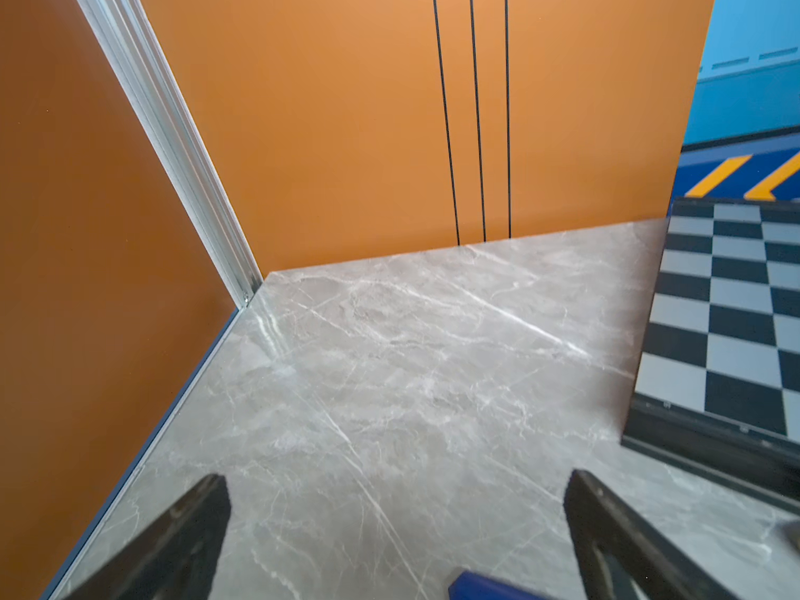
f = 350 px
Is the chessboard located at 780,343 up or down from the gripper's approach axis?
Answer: Down.
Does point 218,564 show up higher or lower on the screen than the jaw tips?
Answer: Lower.
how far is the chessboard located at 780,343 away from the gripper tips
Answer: ~30 centimetres.
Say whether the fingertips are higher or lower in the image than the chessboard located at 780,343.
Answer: Lower.
